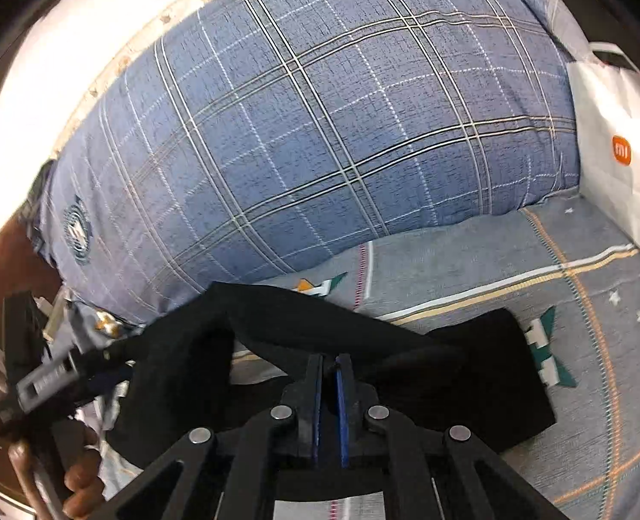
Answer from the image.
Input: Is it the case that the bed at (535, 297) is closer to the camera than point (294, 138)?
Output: yes
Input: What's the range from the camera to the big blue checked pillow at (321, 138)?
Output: 29 cm
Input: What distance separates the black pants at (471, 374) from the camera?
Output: 15 cm
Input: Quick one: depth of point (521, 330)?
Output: 16 cm
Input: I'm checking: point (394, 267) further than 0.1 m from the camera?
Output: yes
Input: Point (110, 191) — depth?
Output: 35 cm
